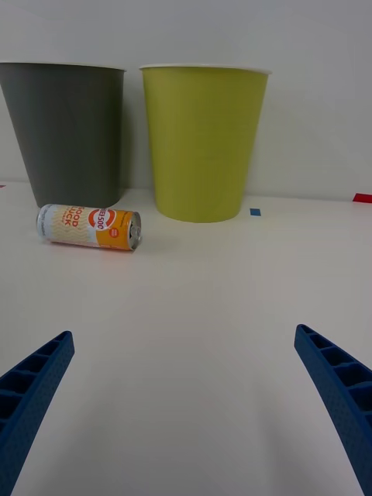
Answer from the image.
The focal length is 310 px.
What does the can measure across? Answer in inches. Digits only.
2.0
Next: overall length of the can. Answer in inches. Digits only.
5.5
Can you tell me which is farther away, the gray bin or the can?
gray bin
